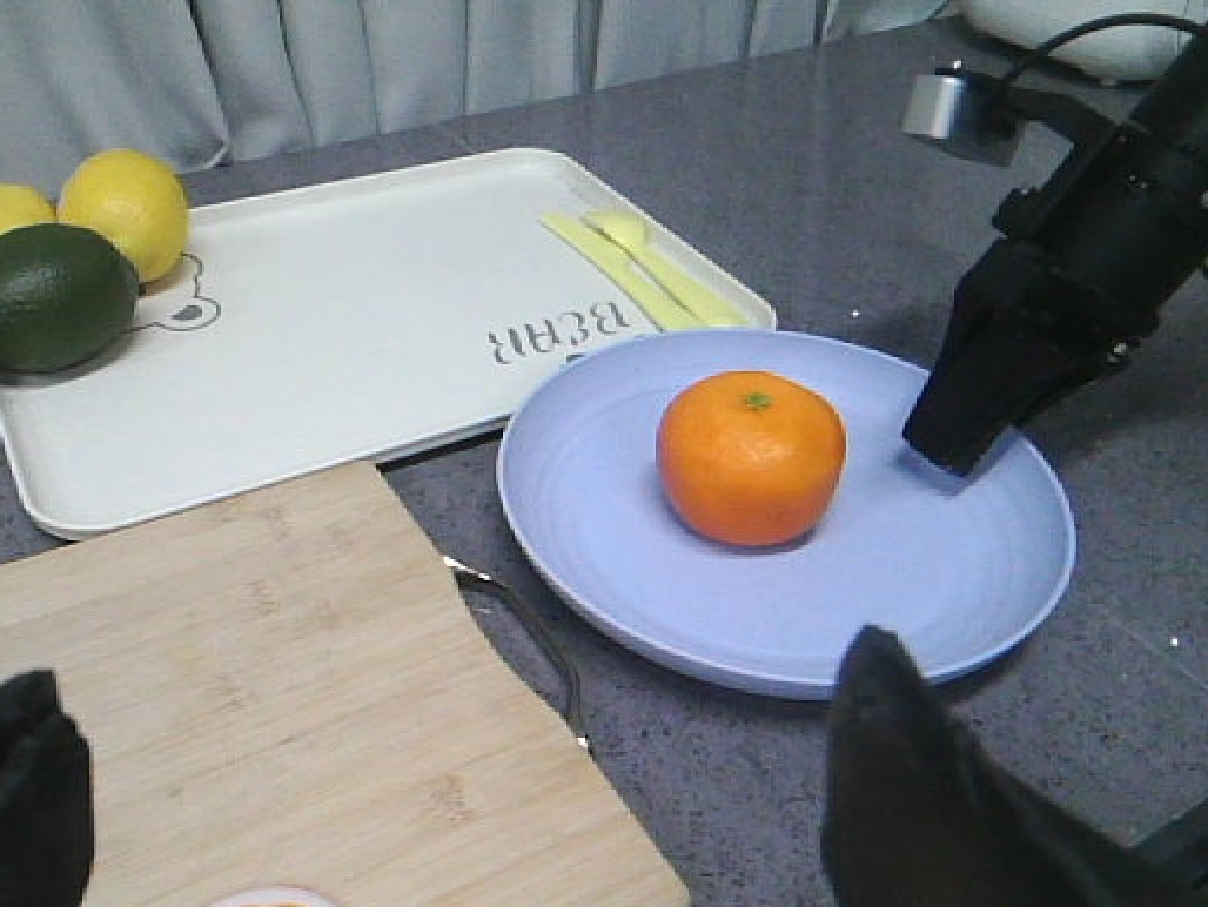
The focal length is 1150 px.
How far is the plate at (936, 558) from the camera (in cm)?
43.2
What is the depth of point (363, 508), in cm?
47.4
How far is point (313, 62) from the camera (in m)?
0.757
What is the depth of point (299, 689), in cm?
39.9
